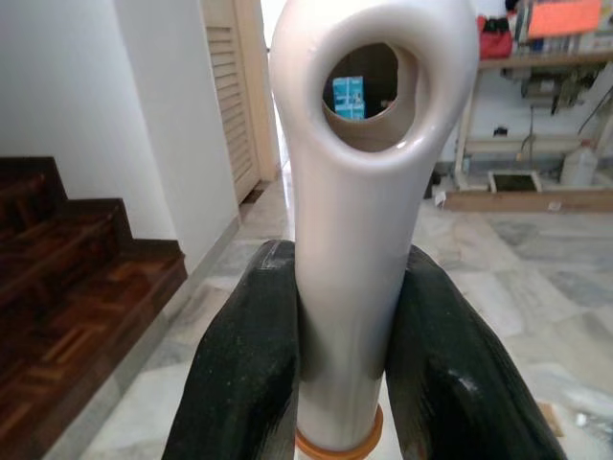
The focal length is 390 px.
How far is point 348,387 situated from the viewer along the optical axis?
0.081 m

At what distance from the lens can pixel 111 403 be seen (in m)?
1.015

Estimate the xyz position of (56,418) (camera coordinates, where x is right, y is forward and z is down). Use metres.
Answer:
(-0.565, 0.865, 0.427)

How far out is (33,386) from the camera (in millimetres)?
891

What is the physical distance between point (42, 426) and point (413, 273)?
104.6 centimetres

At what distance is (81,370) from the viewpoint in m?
0.931

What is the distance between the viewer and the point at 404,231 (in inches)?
2.83

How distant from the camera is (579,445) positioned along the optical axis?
87.8 centimetres

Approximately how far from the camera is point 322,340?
0.239 ft

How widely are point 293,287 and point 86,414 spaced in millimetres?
1115

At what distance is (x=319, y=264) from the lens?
2.52 inches

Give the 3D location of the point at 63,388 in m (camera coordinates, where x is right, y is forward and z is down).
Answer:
(-0.566, 0.889, 0.371)

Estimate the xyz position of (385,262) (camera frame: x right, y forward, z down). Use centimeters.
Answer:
(1.3, 6.8, 0.6)

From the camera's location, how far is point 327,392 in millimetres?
80
